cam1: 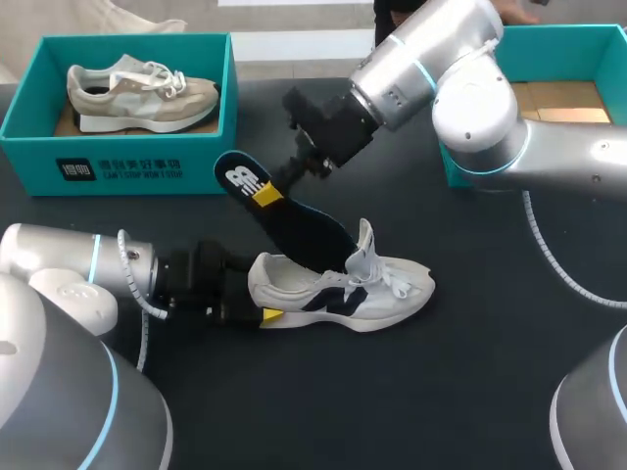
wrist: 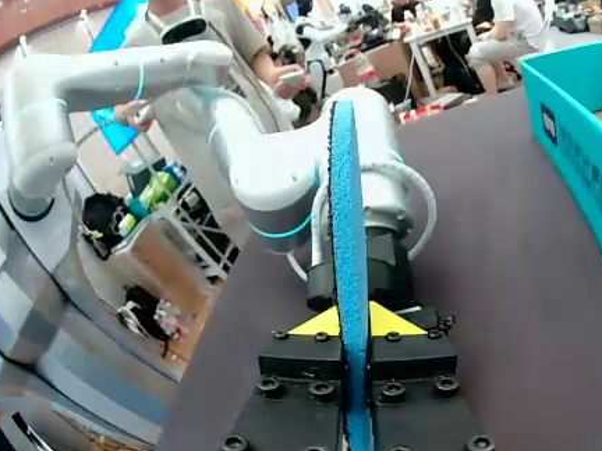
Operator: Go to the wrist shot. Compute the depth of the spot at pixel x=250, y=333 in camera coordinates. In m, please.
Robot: 0.455
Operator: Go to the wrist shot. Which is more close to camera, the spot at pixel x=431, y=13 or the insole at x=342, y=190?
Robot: insole at x=342, y=190
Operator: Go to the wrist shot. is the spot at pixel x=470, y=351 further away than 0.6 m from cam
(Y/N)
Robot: N
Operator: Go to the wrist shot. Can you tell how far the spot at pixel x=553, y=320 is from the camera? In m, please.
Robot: 0.198
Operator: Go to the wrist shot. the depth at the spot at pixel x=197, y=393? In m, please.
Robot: 0.413
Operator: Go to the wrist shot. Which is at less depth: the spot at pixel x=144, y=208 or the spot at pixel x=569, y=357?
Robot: spot at pixel x=569, y=357
